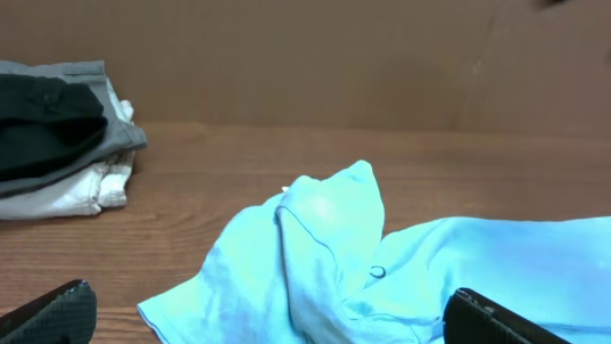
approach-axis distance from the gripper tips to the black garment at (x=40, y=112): 29.0 cm
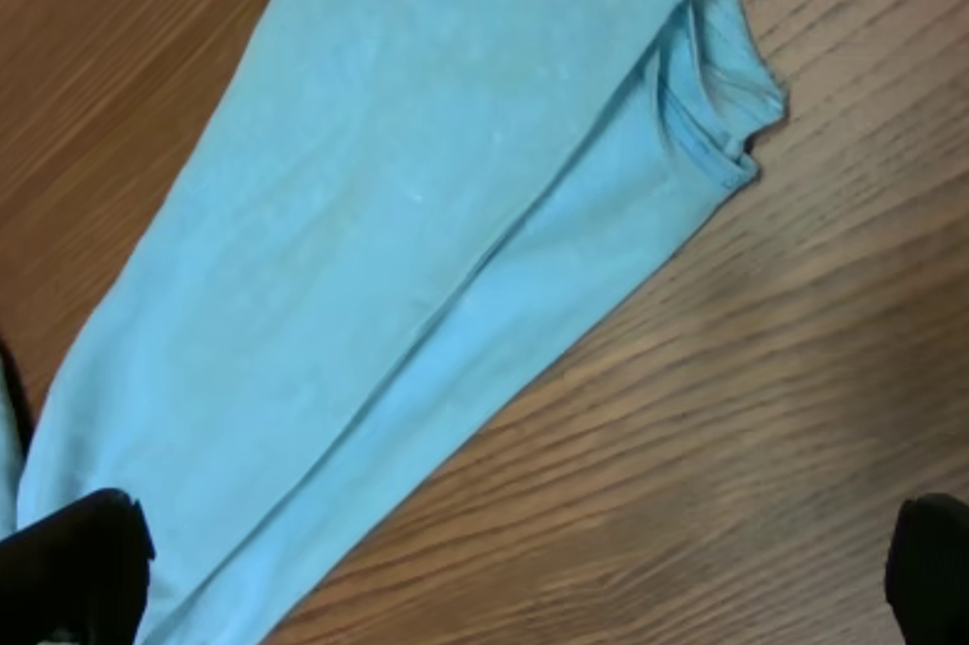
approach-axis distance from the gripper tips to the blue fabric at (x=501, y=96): 22.7 cm
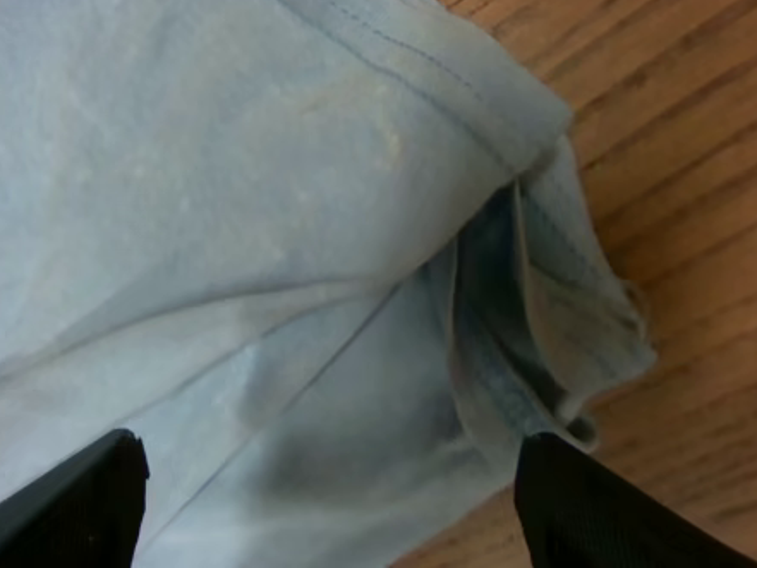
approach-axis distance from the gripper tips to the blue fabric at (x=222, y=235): 6.9 cm
